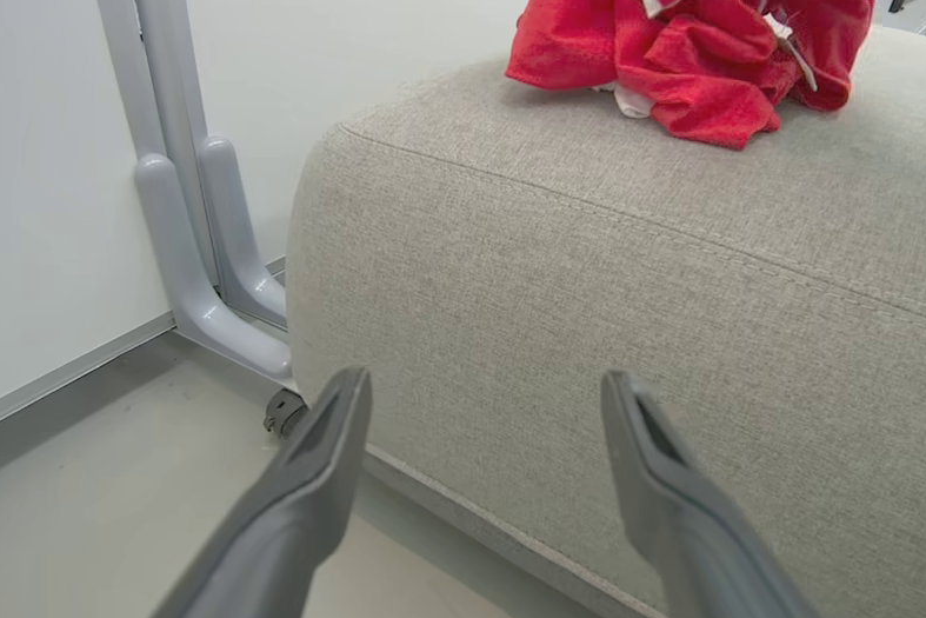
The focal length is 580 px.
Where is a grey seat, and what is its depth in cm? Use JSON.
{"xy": [774, 339], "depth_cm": 24.0}
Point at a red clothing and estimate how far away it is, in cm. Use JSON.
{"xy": [692, 35], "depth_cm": 27.7}
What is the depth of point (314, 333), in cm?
39.6
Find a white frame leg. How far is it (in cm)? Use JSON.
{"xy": [185, 187], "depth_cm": 55.1}
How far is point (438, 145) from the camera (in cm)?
31.9
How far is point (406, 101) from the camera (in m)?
0.352
